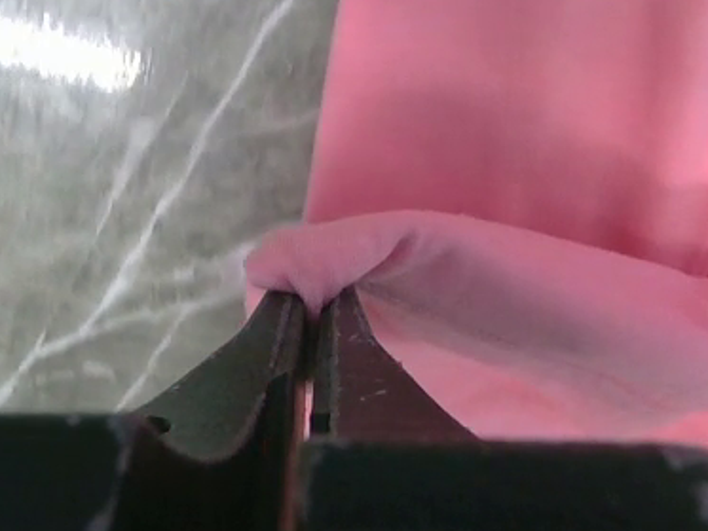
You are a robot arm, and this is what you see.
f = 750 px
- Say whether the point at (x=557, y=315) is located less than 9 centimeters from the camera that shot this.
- No.
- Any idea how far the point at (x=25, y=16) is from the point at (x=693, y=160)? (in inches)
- Roughly 6.4 inches.
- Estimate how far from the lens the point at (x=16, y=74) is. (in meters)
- Roughly 0.165 meters.
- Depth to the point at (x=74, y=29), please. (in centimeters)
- Roughly 16.2 centimeters.
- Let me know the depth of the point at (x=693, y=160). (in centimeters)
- Roughly 18.3 centimeters.
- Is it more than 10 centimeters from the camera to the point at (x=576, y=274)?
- Yes.
